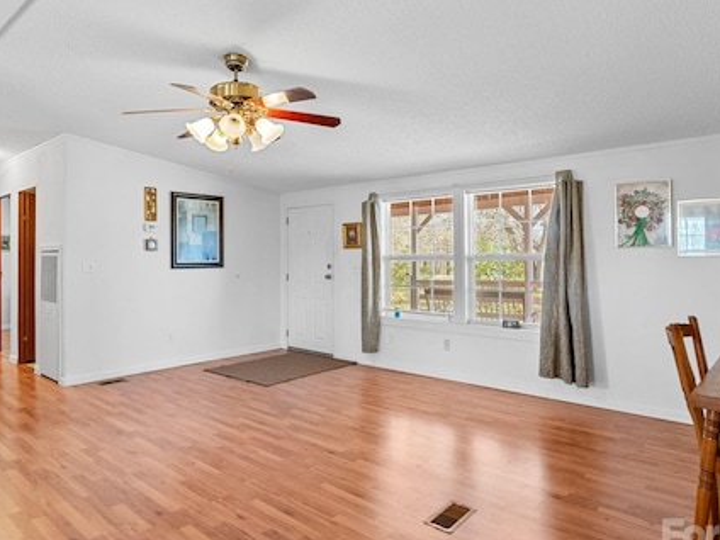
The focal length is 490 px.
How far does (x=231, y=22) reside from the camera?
8.08 feet

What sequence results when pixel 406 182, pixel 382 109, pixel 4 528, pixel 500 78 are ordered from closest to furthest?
pixel 4 528 → pixel 500 78 → pixel 382 109 → pixel 406 182

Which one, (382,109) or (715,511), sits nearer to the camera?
(715,511)

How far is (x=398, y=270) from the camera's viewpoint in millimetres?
5839

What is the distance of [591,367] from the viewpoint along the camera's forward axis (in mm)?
4504

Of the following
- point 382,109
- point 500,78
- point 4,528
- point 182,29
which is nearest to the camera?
point 4,528

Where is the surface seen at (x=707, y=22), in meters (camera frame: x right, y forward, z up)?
(1.57, 2.47, 1.14)

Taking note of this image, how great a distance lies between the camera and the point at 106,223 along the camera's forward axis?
486 centimetres

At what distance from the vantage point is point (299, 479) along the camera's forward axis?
2810mm

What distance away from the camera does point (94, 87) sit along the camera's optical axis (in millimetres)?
3405

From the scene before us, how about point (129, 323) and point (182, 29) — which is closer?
point (182, 29)

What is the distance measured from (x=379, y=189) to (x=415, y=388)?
2.30m

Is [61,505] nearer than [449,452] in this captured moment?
Yes

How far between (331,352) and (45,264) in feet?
11.5

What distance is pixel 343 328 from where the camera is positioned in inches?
244

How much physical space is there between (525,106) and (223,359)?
4404 mm

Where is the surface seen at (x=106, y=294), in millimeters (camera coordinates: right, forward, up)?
(-2682, 4865, -260)

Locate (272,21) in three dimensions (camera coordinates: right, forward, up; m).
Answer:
(-0.46, 2.45, 1.28)

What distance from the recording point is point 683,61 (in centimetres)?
285

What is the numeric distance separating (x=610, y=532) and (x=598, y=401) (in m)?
2.20

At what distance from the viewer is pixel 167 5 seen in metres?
2.32

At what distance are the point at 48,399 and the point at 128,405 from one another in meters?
0.77

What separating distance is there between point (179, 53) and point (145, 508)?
8.37 ft
